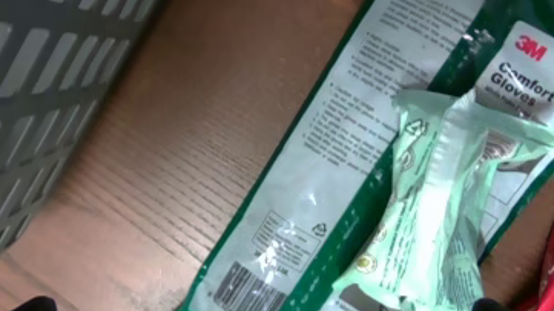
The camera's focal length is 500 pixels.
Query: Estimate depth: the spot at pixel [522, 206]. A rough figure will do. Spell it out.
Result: Twenty-eight centimetres.
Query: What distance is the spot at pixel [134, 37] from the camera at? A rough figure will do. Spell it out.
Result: Twenty-six centimetres.
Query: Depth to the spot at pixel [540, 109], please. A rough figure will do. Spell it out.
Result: Twenty-seven centimetres.
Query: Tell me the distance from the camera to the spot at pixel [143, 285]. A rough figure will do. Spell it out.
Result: Thirty-two centimetres.
